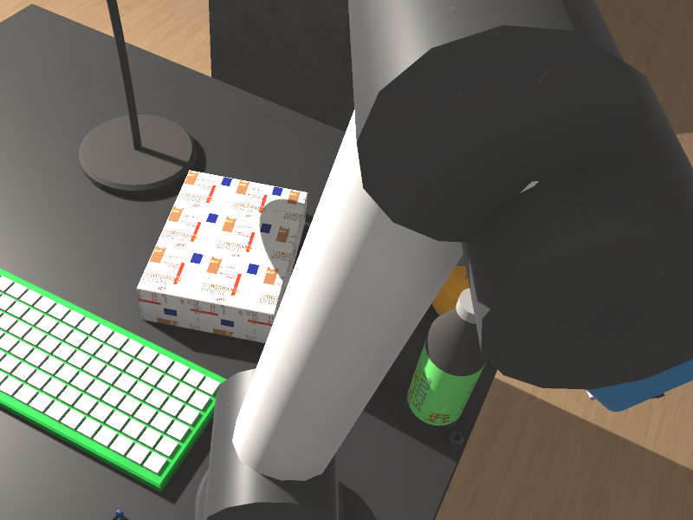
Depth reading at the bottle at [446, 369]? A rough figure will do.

66 cm

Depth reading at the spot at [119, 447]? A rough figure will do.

68 cm

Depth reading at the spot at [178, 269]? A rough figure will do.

78 cm

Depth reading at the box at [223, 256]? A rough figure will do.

80 cm

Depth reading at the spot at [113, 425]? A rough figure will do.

70 cm

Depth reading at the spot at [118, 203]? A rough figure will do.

91 cm

